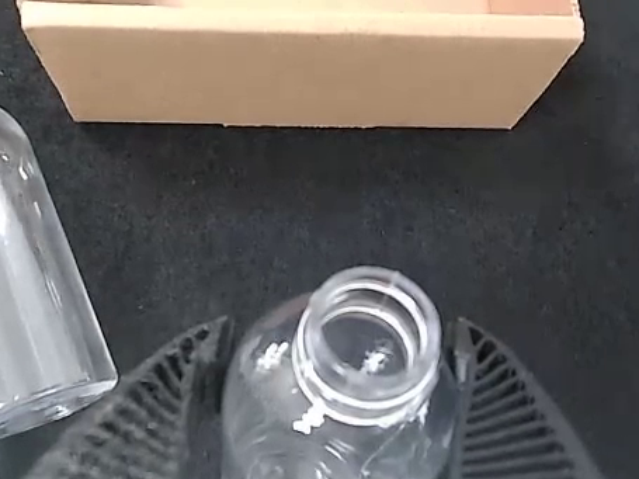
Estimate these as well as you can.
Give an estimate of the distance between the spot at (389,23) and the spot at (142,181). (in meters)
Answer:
Around 0.095 meters.
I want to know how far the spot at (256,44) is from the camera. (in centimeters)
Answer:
The camera is 17.7 centimeters from the spot at (256,44).
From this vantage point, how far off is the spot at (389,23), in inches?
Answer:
About 6.8 inches.
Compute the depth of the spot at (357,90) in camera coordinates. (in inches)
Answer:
The camera is 7.9 inches from the spot at (357,90).
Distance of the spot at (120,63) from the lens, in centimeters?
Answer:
I'd estimate 18.4 centimeters.
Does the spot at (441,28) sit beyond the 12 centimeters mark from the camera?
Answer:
yep
